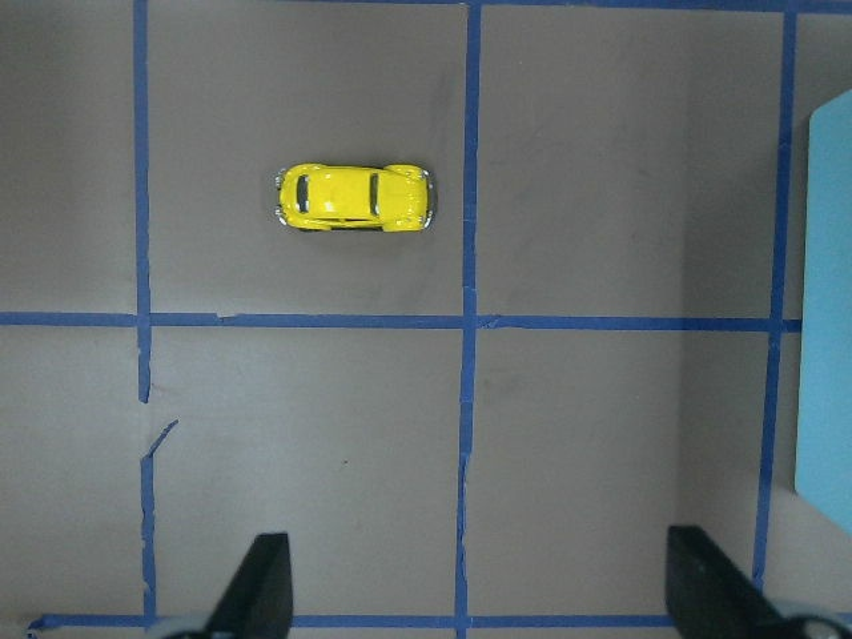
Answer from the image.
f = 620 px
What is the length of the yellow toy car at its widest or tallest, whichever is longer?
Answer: 11.0 centimeters
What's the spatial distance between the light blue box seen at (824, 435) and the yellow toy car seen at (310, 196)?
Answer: 40.8 centimeters
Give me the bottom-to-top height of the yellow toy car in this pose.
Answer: 3.4 centimeters
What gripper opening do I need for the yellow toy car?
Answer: 4.3 centimeters
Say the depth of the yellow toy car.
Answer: 43.3 centimeters
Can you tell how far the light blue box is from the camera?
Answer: 44.8 centimeters
